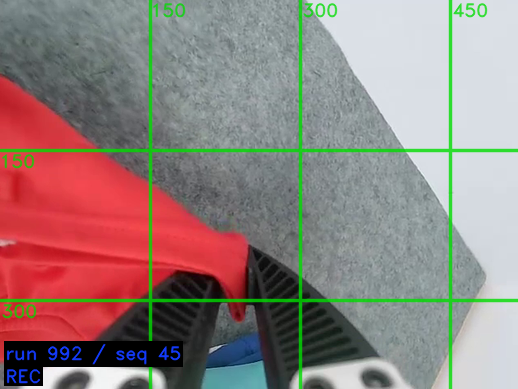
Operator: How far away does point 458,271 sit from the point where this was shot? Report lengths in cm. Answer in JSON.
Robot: {"answer_cm": 48.9}
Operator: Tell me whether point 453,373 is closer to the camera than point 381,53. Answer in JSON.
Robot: {"answer": false}
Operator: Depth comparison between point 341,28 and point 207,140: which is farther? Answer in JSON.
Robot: {"answer": "point 341,28"}
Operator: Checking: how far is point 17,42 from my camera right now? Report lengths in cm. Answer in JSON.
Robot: {"answer_cm": 23.9}
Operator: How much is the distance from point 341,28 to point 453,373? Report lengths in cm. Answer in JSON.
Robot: {"answer_cm": 44.7}
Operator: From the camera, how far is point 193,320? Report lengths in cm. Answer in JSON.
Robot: {"answer_cm": 9.7}
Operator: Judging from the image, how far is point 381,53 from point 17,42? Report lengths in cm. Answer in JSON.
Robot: {"answer_cm": 29.5}
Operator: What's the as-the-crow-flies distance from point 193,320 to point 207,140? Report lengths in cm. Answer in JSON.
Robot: {"answer_cm": 22.5}
